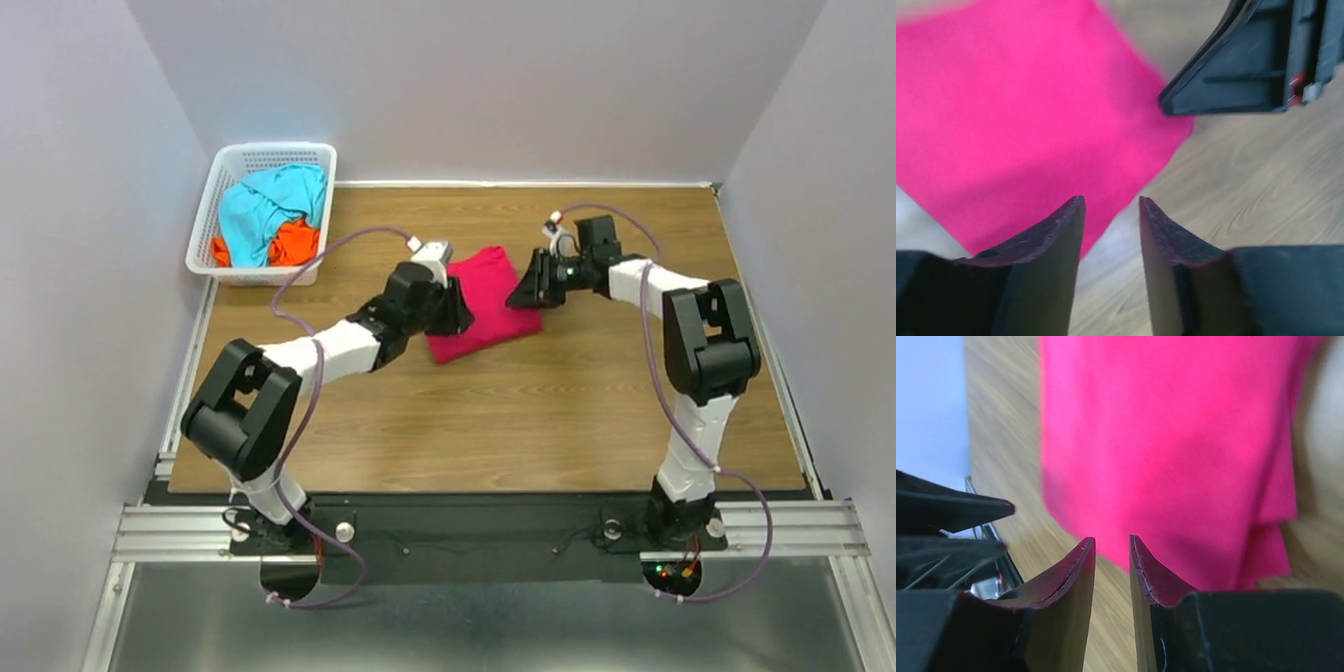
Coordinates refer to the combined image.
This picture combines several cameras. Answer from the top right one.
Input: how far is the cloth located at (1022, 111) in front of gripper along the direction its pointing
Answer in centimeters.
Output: 9.4 cm.
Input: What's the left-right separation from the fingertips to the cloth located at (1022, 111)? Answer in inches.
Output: Left by 2.9 in.
